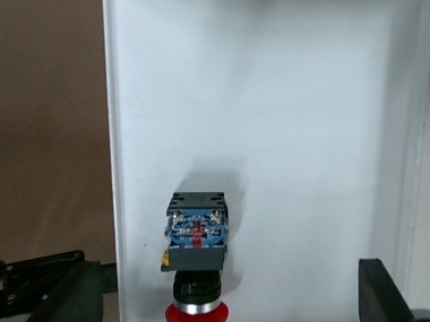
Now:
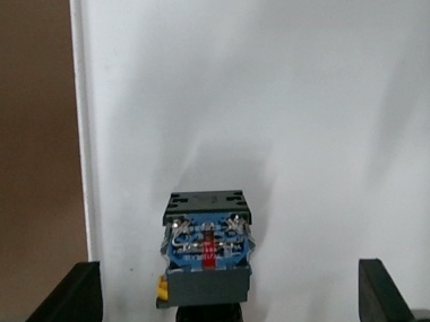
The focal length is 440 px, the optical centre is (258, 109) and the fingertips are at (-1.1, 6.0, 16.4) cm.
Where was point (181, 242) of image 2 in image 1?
[178, 228]
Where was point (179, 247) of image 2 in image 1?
[177, 231]
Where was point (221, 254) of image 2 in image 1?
[205, 237]
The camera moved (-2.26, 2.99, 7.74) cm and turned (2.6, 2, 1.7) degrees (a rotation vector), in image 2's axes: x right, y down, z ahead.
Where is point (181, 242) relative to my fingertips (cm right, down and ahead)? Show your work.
Same point in image 1: (178, 228)
Lens distortion: small
Corrected for the turn = (178, 228) rotated by (-2.6, -2, -1.7) degrees = (165, 253)
Disparity in x = 165 - 181 = -16 px
Pixels from centre = 165 - 258 = -93 px
Depth = (focal length * move right - pixels from centre * move ahead) / disparity = (440 * (-2.26) - (-93) * 7.74) / (-16) = (-994.4 - (-719.82)) / (-16) = -274.58 / (-16) = 17.2 cm
Right of the camera = (x - centre x) * depth / focal length = (181 - 258) * 17.2 / 440 = -3.0 cm
Down from the camera = (y - centre y) * depth / focal length = (242 - 109) * 17.2 / 440 = 5.2 cm
Offset = (right, down, depth) - fingertips = (-3.0, 5.2, 17.2) - (-1.1, 6.0, 16.4) = (-1.9, -0.8, 0.8) cm
Between the fingers? maybe
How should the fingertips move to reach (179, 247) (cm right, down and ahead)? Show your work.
Same point in image 1: (177, 231)
Lens distortion: small
Corrected for the turn = (177, 231) rotated by (-2.6, -2, -1.7) degrees = (164, 256)
Disparity in x = 164 - 179 = -15 px
Pixels from centre = 164 - 258 = -94 px
Depth = (focal length * move right - pixels from centre * move ahead) / disparity = (440 * (-2.26) - (-94) * 7.74) / (-15) = (-994.4 - (-727.56)) / (-15) = -266.84 / (-15) = 17.8 cm
Right of the camera = (x - centre x) * depth / focal length = (179 - 258) * 17.8 / 440 = -3.2 cm
Down from the camera = (y - centre y) * depth / focal length = (247 - 109) * 17.8 / 440 = 5.6 cm
Offset = (right, down, depth) - fingertips = (-3.2, 5.6, 17.8) - (-1.1, 6.0, 16.4) = (-2.1, -0.4, 1.4) cm
Between the fingers? maybe
